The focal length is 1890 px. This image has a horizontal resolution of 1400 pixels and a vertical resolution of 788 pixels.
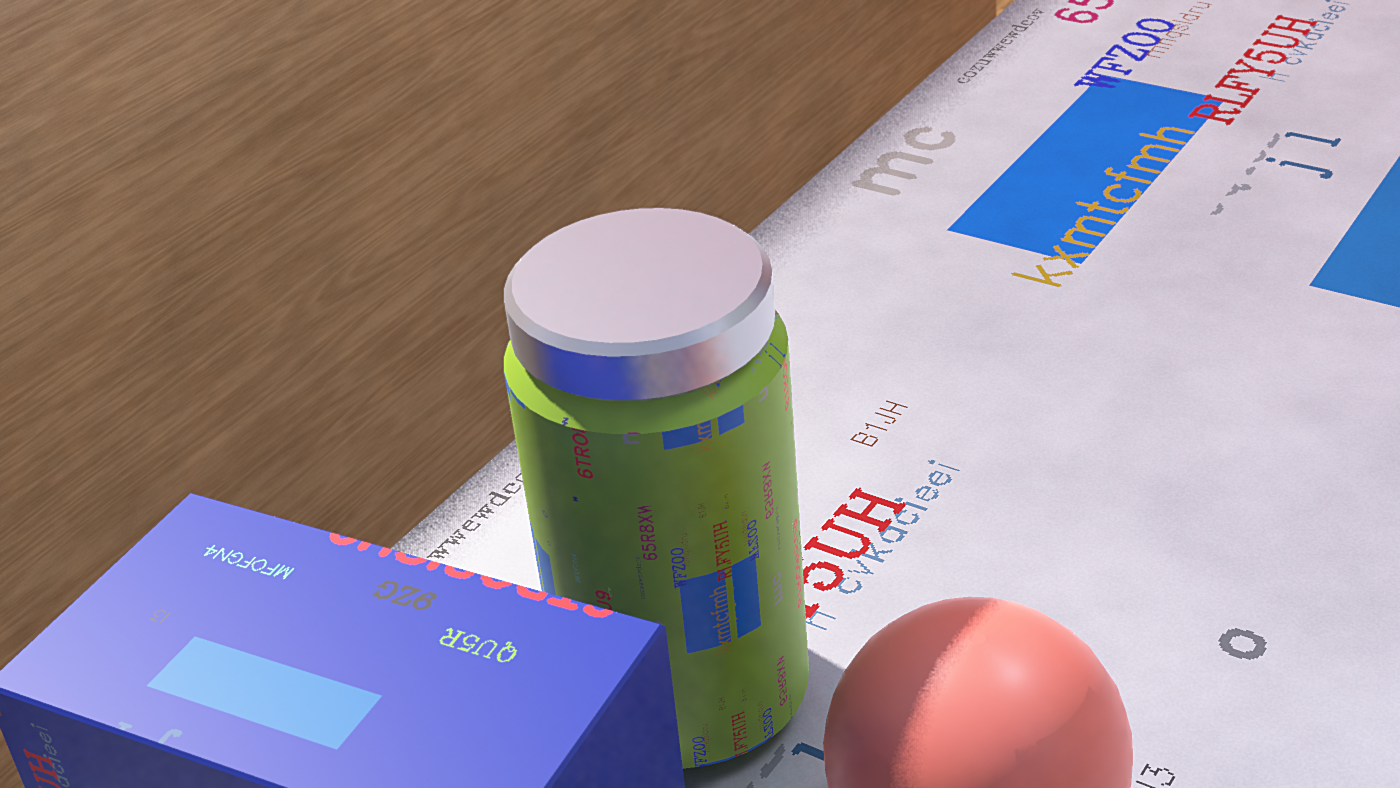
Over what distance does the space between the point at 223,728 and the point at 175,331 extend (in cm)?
41.7

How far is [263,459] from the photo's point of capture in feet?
2.69

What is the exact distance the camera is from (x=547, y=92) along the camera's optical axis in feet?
3.02

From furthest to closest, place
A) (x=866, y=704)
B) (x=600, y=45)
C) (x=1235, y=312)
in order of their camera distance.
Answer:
(x=600, y=45)
(x=1235, y=312)
(x=866, y=704)

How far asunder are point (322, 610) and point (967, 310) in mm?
286

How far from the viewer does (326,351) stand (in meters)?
0.83

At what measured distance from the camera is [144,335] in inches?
29.21

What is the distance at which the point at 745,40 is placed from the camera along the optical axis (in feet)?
3.49

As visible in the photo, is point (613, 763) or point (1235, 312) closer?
point (613, 763)

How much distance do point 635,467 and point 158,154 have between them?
1.285 ft

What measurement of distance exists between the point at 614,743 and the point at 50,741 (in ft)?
0.38

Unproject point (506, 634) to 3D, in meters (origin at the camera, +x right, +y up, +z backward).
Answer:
(-0.039, -0.048, -0.380)

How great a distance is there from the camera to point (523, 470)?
426 mm

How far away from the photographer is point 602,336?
38.9cm

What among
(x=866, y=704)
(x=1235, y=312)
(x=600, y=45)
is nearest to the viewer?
(x=866, y=704)

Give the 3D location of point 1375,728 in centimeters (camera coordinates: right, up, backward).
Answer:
(16.2, -8.0, -45.4)

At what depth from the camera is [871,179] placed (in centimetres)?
68.8

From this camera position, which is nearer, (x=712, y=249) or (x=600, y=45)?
(x=712, y=249)

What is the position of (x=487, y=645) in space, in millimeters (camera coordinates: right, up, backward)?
(-42, -50, -378)

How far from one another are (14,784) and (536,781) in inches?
18.71

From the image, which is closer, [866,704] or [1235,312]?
[866,704]

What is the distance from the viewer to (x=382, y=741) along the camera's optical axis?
0.36 metres

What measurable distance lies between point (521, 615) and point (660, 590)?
45mm
